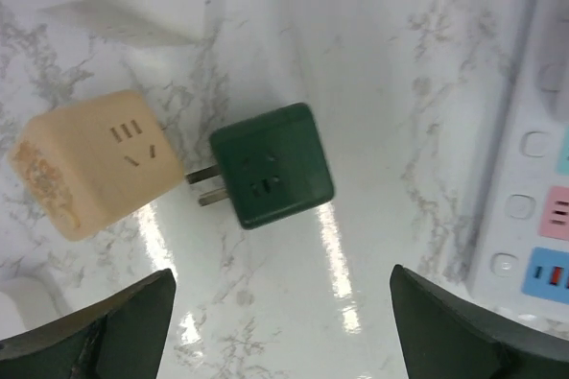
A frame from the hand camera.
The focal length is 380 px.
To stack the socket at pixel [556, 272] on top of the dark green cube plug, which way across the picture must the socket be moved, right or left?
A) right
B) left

B) left

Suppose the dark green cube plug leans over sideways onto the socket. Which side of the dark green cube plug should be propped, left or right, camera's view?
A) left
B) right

B) right

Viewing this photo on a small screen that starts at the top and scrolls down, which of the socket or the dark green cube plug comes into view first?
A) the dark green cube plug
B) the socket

A) the dark green cube plug

